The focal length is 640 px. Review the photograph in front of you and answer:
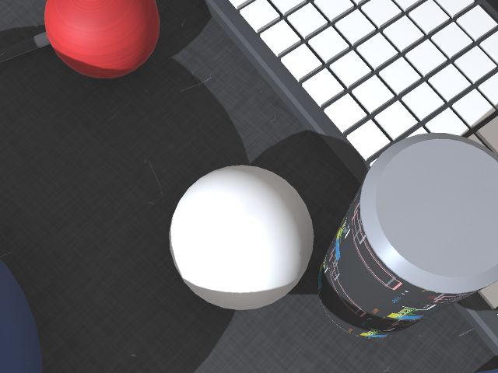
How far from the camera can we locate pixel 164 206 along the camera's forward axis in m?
0.337

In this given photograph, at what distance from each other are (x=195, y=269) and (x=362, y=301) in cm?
7.2

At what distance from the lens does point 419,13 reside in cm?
35.8

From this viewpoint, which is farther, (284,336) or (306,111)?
(306,111)

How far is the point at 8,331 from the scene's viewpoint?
26.9cm

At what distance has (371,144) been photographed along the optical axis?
33.1cm

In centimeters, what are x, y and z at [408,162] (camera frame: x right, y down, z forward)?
(5.1, -0.7, 20.2)

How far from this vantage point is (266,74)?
1.160 ft

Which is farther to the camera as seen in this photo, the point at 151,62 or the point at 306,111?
the point at 151,62

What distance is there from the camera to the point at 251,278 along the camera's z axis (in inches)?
10.55

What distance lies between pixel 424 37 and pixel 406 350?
0.171 meters

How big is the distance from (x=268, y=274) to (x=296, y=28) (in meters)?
0.153

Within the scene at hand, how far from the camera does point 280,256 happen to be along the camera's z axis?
0.269 meters

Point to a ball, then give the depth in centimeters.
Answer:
(241, 237), 26.4 centimeters

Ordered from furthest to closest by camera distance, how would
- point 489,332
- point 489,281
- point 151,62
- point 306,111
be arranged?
point 151,62
point 306,111
point 489,332
point 489,281

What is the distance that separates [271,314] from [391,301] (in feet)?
0.346

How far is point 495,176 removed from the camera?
0.201 m

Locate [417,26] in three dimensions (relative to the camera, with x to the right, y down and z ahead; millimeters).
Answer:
(95, -90, 359)
